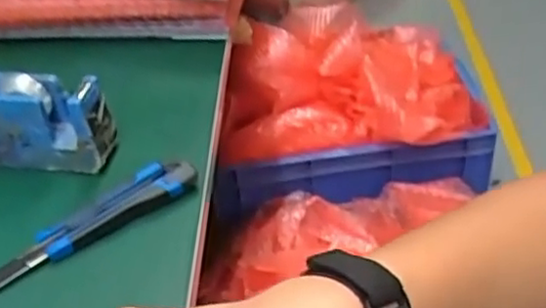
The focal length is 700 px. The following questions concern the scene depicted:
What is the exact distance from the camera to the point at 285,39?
4.254ft

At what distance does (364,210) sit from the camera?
123.3 cm

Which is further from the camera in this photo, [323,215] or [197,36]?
[323,215]

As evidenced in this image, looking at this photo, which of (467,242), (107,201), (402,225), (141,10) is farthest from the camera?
(402,225)

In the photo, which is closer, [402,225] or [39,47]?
[39,47]

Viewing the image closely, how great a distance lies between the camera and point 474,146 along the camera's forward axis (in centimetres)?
127.3

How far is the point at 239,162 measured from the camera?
1.217 meters

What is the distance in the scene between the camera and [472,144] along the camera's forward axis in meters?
1.268

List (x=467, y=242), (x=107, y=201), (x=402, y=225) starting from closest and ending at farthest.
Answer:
(x=467, y=242)
(x=107, y=201)
(x=402, y=225)

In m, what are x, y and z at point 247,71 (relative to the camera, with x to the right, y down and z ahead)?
(-0.045, -0.145, 1.247)

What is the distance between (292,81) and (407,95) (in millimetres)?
215

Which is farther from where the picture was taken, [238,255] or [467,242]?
[238,255]

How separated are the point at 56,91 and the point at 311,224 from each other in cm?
65.4

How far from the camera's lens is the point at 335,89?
1.280 meters

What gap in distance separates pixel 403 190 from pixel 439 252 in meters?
0.846

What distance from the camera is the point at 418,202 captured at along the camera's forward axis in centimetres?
119.8

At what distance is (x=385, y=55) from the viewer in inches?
52.56

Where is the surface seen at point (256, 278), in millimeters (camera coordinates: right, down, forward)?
(-27, 199, 1121)

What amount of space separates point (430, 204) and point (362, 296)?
899 millimetres

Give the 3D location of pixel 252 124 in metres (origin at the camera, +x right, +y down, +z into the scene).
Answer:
(-0.036, -0.051, 1.231)

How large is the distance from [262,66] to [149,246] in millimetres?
723

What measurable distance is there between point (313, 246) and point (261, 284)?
0.125m

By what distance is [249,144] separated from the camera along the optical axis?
4.001 ft
